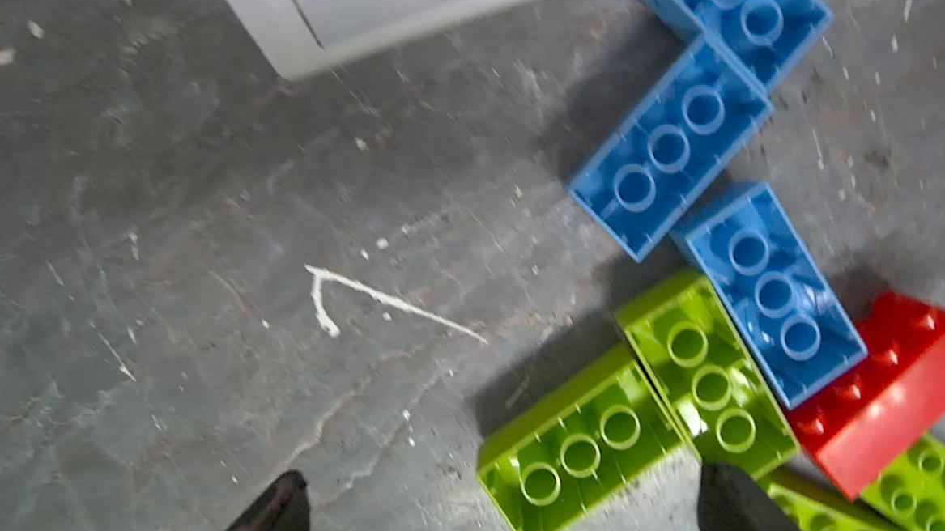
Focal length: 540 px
Q1. Which side of centre, right or left, is the only one the red lego at pixel (865, 418) is absent from?
A1. left

Q2. In a copy of this image mirrored top-to-bottom, is the red lego at pixel (865, 418) to the right or left of the green brick at pixel (585, 441)?
A2. right

Q3. If the green brick at pixel (585, 441) tows the blue brick at pixel (741, 243) behind it, which way is the pair heading in the image, right or left?
A3. left

